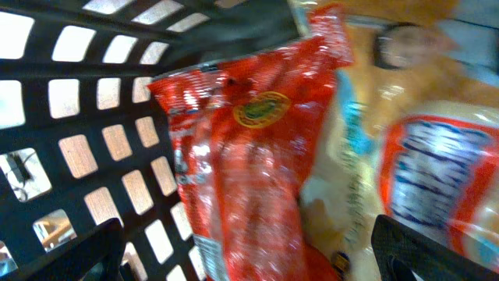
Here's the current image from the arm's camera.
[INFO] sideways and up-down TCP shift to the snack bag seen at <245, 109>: 0 centimeters to the left, 3 centimeters up
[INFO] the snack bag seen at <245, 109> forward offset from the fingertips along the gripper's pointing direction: 6 centimeters
